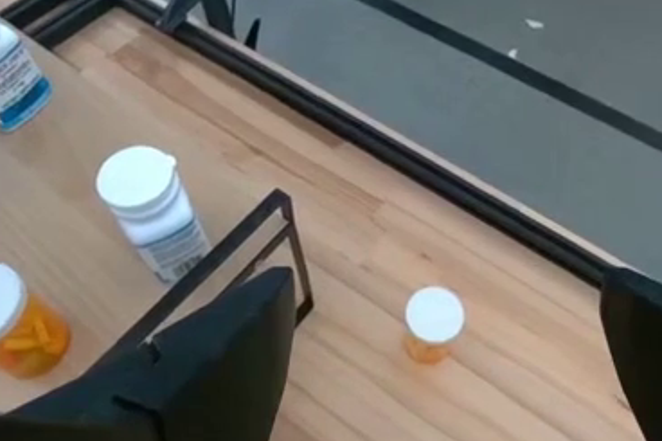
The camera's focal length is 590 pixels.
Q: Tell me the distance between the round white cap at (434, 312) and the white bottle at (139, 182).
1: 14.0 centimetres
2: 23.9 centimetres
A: 2
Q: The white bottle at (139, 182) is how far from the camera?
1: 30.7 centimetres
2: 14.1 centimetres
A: 1
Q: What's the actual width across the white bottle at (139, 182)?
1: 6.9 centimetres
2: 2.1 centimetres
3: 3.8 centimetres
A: 3
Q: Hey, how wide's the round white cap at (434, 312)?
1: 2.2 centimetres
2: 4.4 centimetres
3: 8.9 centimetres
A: 2
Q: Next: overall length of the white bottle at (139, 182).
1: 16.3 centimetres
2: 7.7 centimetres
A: 2
